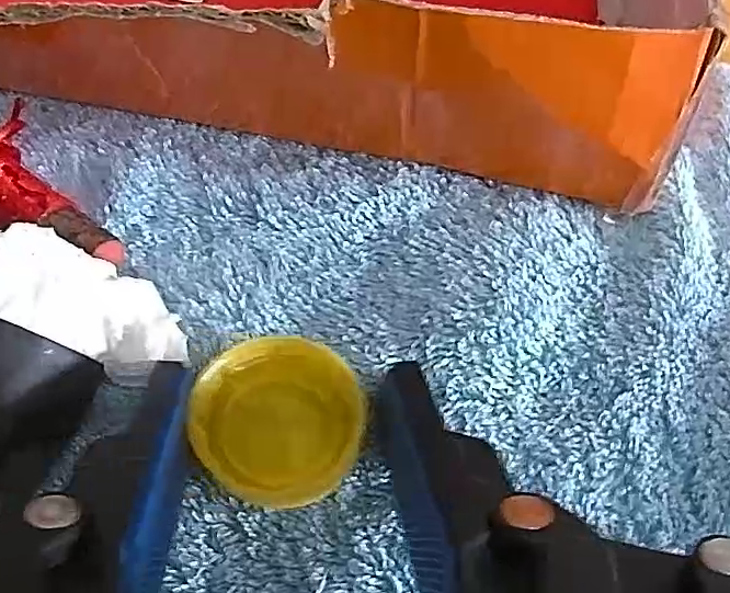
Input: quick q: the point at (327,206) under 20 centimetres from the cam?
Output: Yes
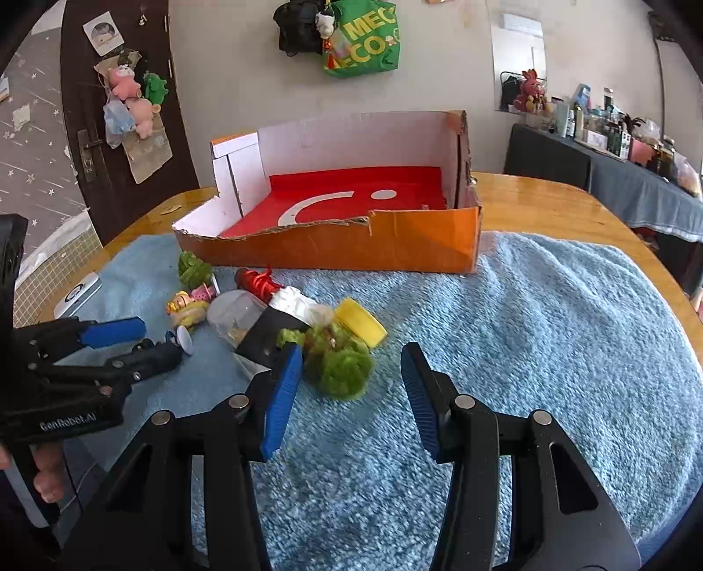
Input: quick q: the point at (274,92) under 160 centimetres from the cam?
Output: Yes
